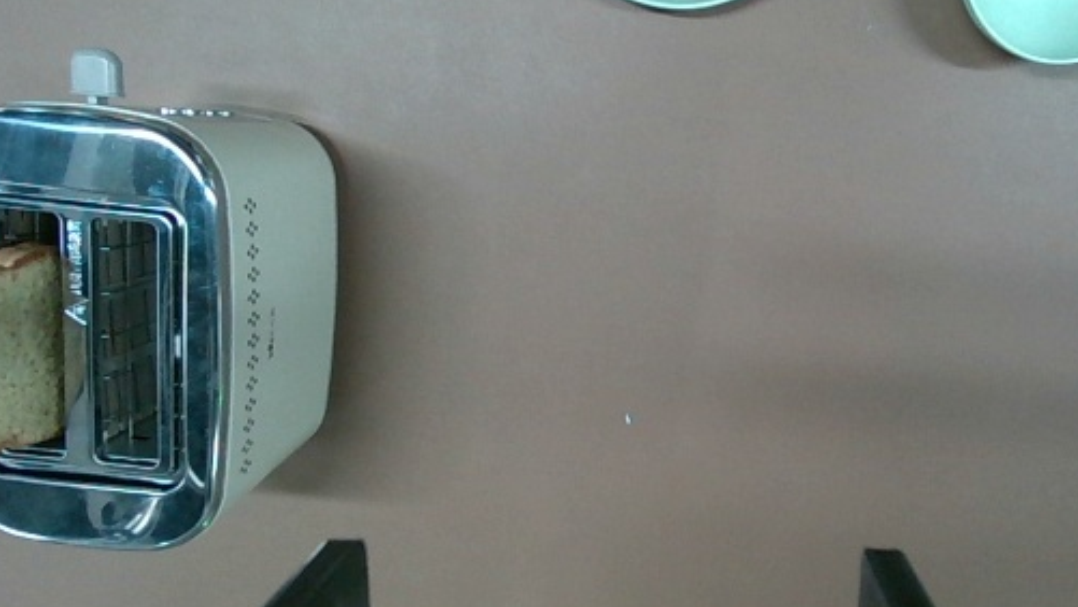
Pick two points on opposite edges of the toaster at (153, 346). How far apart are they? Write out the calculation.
True size ≈ 25.2 cm
Edge pixels: (153, 108), (153, 547)
Apparent size = 547 − 108 = 439 px
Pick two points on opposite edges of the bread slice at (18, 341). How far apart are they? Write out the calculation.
True size ≈ 11.0 cm
Edge pixels: (18, 246), (18, 446)
Apparent size = 446 − 246 = 200 px
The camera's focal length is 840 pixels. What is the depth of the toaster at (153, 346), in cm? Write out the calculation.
Depth = focal length × true size / apparent size = 840 × 25.2 / 439 = 48.2 cm
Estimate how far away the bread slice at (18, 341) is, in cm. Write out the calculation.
Depth = focal length × true size / apparent size = 840 × 11.0 / 200 = 46.2 cm
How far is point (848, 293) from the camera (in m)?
0.63
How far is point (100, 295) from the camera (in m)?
0.46
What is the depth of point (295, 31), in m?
0.59
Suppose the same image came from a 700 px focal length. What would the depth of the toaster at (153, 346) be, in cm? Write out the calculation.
Depth = focal length × true size / apparent size = 700 × 25.2 / 439 = 40.2 cm
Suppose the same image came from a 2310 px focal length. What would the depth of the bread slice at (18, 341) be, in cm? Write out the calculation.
Depth = focal length × true size / apparent size = 2310 × 11.0 / 200 = 127.0 cm
